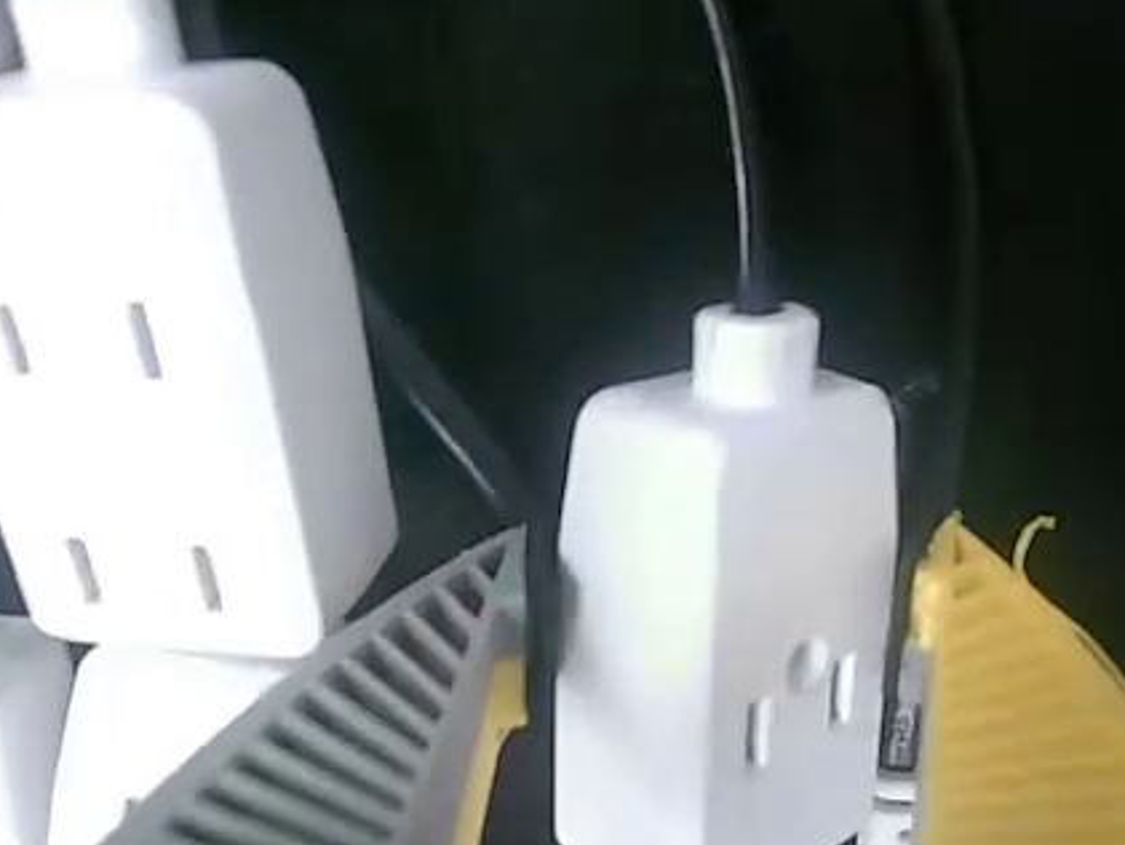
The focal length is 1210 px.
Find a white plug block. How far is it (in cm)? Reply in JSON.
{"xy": [730, 485], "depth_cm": 9.6}
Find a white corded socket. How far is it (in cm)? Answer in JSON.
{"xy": [161, 375], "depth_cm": 9.6}
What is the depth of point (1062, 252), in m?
0.114
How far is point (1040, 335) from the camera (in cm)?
11.7
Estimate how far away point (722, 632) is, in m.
0.099
